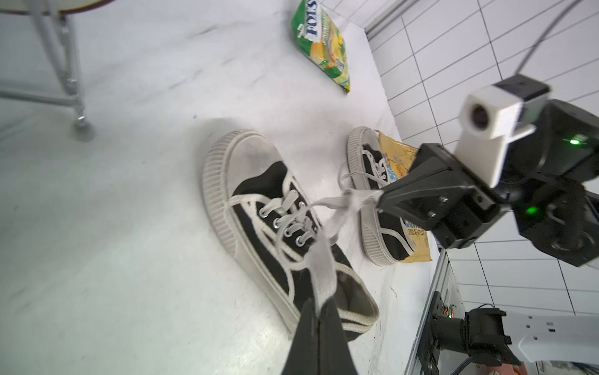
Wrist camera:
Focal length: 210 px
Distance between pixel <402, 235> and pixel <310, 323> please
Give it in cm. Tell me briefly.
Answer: The distance from pixel <402, 235> to pixel <310, 323> is 29.0cm.
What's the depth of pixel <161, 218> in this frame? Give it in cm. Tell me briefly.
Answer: The depth of pixel <161, 218> is 17.1cm.
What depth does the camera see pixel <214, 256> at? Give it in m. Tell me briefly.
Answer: The estimated depth of pixel <214, 256> from the camera is 0.194m.
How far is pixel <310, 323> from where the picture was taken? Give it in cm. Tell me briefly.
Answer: The depth of pixel <310, 323> is 7.2cm.
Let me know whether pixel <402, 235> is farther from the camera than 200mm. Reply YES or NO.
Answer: YES
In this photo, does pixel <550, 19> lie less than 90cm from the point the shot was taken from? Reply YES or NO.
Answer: YES
